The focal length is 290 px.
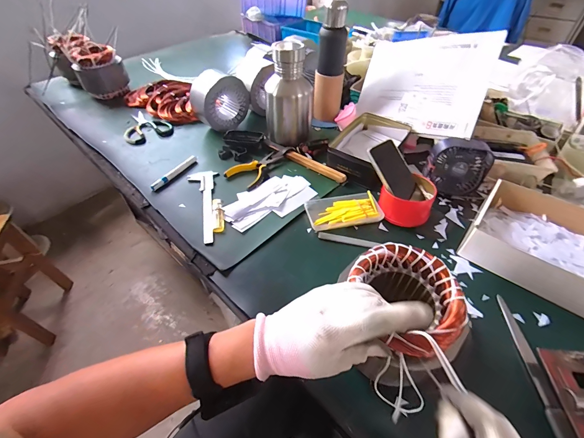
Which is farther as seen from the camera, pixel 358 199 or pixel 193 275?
pixel 193 275

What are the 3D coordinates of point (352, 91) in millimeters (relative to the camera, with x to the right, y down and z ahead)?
(187, -397, 908)

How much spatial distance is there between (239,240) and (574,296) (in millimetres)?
554

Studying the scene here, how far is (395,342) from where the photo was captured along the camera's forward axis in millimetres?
300

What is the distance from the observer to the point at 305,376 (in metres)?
0.289

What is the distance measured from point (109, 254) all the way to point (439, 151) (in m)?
1.535

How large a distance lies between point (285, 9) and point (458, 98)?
1.063 metres

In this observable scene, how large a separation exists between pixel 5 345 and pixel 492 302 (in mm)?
1691

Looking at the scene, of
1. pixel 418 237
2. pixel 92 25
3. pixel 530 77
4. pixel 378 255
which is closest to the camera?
pixel 378 255

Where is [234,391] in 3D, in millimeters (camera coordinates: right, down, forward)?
(-68, 202, 340)

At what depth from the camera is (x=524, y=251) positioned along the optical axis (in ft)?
1.623

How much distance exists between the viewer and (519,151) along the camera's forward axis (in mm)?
713

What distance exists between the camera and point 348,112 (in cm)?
80.3

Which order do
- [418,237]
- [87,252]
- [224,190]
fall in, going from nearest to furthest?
1. [418,237]
2. [224,190]
3. [87,252]

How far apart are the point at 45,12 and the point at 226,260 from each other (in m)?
1.067

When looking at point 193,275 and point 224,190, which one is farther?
point 193,275

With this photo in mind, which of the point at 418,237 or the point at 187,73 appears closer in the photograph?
the point at 418,237

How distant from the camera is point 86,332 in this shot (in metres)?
1.227

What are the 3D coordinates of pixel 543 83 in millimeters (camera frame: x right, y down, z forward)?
(733, -394, 854)

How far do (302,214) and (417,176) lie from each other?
258 mm

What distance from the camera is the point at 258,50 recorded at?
36.39 inches

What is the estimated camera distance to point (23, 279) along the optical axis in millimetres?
1351

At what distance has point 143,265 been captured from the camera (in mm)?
1423
